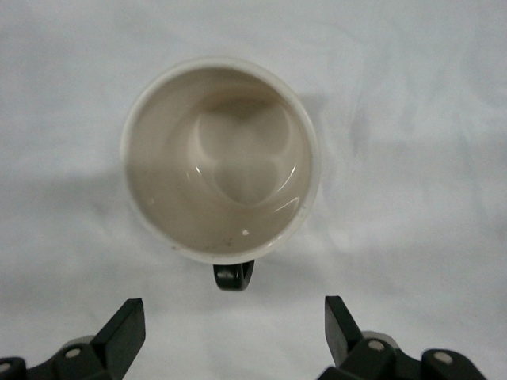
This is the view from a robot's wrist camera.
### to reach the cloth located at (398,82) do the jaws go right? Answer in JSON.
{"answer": true}

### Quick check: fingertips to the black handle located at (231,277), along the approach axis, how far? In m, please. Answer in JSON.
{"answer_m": 0.037}

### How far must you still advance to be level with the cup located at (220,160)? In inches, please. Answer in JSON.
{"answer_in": 2.3}

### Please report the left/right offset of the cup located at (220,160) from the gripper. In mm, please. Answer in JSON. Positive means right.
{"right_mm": -13}

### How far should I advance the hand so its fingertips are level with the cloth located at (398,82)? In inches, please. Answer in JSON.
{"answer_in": 2.1}

